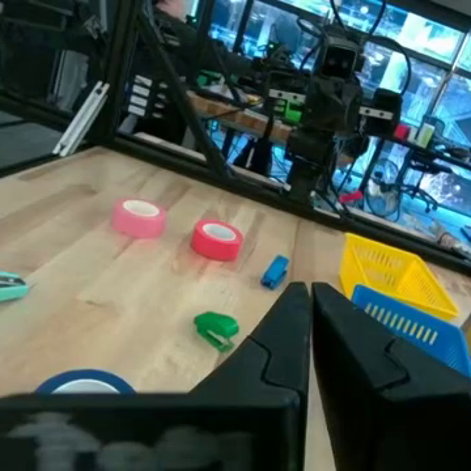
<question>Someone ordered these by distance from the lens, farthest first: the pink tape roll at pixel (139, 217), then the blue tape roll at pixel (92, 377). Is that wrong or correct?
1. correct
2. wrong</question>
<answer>1</answer>
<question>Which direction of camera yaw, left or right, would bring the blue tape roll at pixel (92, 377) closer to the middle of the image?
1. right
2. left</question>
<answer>2</answer>
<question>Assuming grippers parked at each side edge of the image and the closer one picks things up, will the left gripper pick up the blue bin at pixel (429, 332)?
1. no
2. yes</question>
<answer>1</answer>
